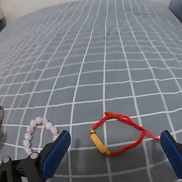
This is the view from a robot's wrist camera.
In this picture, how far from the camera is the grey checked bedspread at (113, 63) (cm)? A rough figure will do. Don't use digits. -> Twenty-five centimetres.
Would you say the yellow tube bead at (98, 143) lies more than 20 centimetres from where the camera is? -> No.
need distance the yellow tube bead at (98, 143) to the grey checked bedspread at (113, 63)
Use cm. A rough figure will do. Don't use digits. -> Seventeen centimetres.
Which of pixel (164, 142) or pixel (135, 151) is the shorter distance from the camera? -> Pixel (164, 142).
